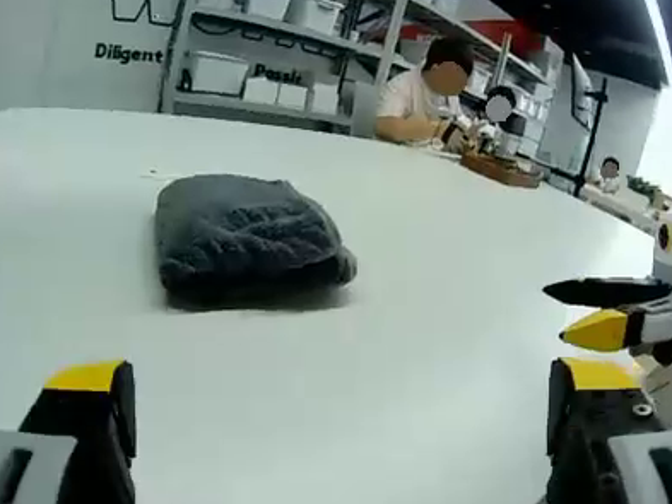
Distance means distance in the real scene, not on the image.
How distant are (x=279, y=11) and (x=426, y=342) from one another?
2.310 meters

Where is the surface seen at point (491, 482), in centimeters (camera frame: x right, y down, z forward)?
(9.7, 15.2, 18.2)

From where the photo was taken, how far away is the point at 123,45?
1986 millimetres

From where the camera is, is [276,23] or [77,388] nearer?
[77,388]

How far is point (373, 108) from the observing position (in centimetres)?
179.3

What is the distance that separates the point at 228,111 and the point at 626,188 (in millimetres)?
4163

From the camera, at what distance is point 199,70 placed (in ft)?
6.841

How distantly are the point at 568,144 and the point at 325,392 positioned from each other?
20.075ft

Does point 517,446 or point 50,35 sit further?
point 50,35

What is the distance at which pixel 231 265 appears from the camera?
0.276 metres

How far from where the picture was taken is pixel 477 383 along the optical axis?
0.272 m

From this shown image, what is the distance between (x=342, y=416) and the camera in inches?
8.70

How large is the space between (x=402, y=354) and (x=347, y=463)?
0.121 m

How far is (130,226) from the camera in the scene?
356 mm

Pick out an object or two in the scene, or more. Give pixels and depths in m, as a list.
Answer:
- folded towel (250, 240): 0.282 m

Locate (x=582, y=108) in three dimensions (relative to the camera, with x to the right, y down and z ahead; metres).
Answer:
(1.469, -0.800, 1.657)

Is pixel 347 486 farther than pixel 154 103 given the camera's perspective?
No

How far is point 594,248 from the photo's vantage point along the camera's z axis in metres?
0.747
